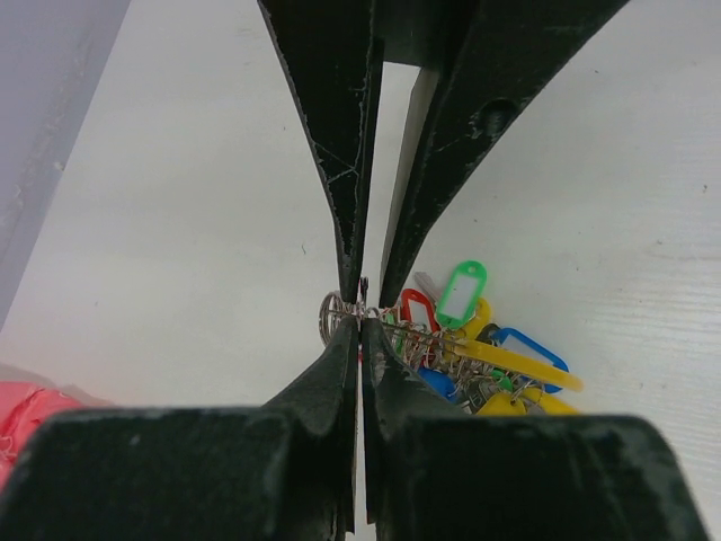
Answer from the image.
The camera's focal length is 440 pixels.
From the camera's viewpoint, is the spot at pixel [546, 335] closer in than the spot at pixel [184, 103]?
Yes.
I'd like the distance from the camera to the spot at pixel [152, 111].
Looks like 49.9 cm.
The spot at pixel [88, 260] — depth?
Depth: 46.8 cm.
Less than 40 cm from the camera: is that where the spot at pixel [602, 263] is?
Yes.
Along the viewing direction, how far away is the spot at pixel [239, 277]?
37.2 cm or so.
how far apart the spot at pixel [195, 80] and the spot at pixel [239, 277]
The distance is about 25.5 cm.
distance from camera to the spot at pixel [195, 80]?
Somewhere near 48.2 cm.
